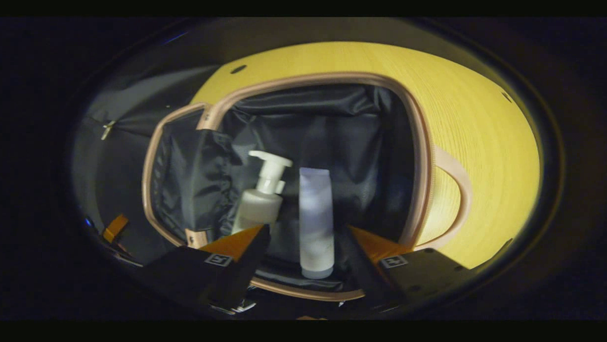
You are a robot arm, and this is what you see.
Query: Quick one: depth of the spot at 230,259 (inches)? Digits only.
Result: 2.7
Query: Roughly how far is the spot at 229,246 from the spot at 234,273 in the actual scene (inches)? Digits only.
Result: 1.5
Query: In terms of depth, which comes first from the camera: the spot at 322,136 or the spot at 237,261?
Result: spot at 237,261
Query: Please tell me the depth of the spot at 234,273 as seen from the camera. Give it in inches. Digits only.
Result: 2.3
